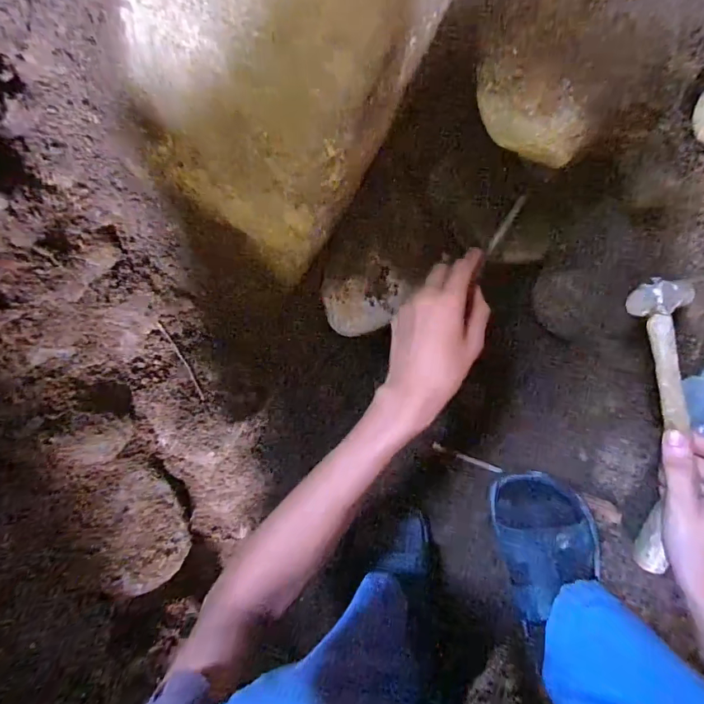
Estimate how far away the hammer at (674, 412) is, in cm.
39.1
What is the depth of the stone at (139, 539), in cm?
48.8
